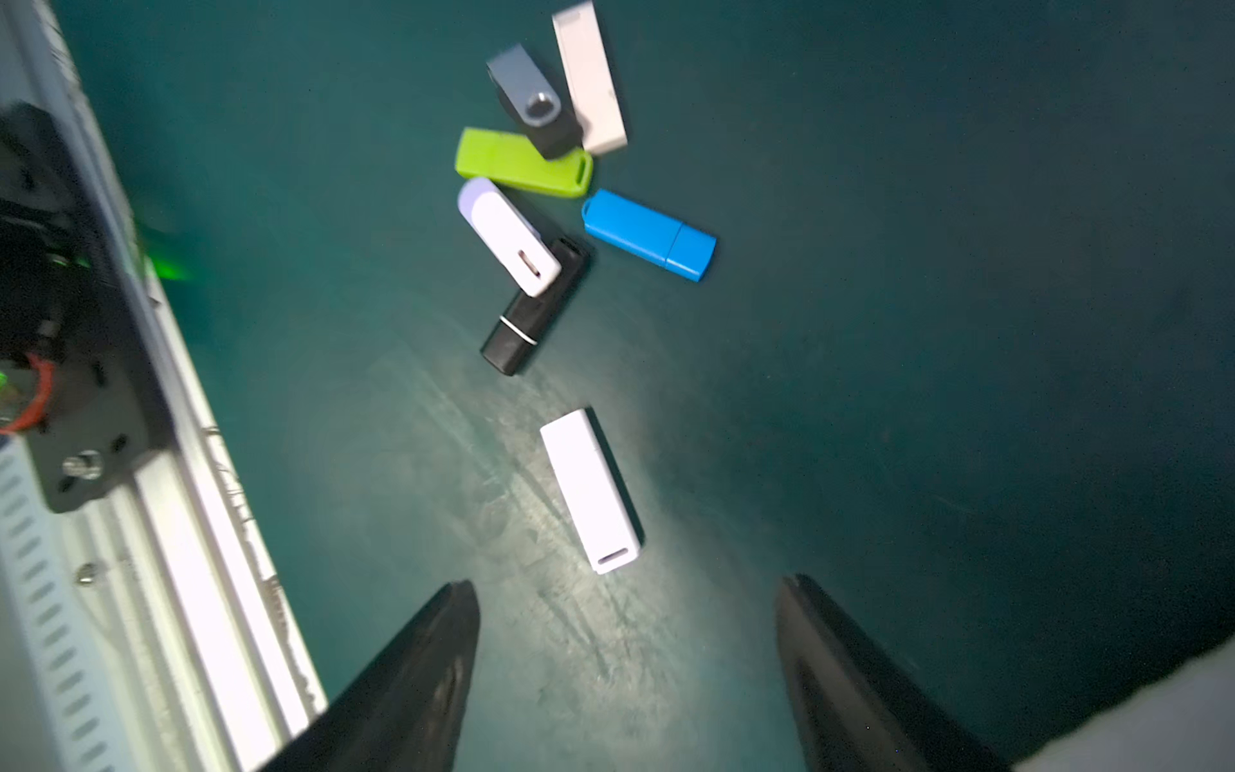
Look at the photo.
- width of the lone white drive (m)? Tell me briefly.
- The true width of the lone white drive is 0.020 meters.
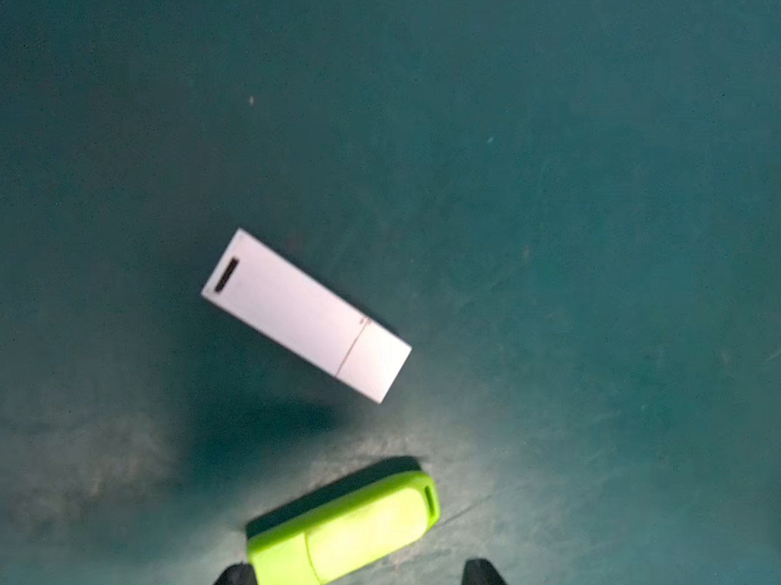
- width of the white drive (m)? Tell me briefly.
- The true width of the white drive is 0.018 meters.
